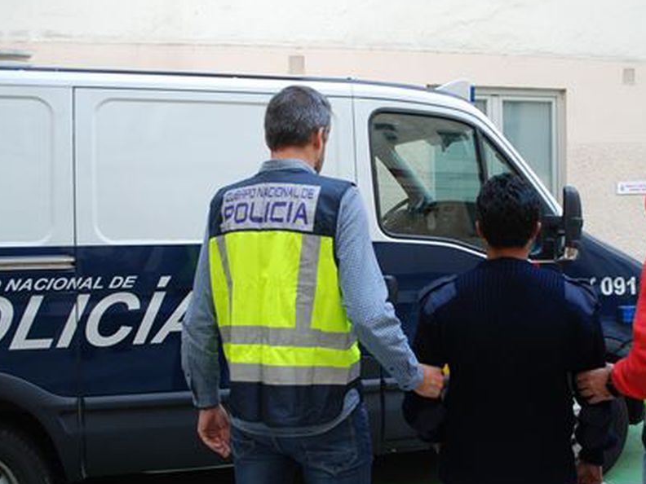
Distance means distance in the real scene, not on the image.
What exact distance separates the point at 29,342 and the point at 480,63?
6.45 m

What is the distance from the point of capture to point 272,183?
232cm

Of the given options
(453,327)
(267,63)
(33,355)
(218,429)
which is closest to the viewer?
(453,327)

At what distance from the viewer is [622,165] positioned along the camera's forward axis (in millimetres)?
9033

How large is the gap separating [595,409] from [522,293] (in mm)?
433

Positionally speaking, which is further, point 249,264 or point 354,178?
point 354,178

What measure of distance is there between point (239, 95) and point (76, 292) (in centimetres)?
123

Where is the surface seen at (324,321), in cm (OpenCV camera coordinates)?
(0, 24, 227)

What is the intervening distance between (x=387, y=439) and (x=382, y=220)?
3.76 feet

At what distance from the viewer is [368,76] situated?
27.2ft

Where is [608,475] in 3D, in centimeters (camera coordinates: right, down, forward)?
(176, 145, 465)

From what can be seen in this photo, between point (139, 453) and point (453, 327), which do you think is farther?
point (139, 453)

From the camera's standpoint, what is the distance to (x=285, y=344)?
88.8 inches

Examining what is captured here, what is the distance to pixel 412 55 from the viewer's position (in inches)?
331

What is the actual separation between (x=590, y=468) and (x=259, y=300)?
111 centimetres

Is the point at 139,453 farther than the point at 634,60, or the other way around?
the point at 634,60

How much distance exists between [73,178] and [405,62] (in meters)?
5.49

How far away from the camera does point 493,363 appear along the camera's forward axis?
2086 millimetres

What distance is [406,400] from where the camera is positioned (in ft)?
7.55

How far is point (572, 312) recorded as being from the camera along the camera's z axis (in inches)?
82.1

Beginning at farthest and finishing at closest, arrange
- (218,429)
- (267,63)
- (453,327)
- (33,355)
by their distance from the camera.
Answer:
(267,63) → (33,355) → (218,429) → (453,327)

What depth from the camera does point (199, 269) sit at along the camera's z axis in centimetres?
252

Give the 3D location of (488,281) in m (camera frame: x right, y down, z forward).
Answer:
(0.46, 0.11, 2.12)
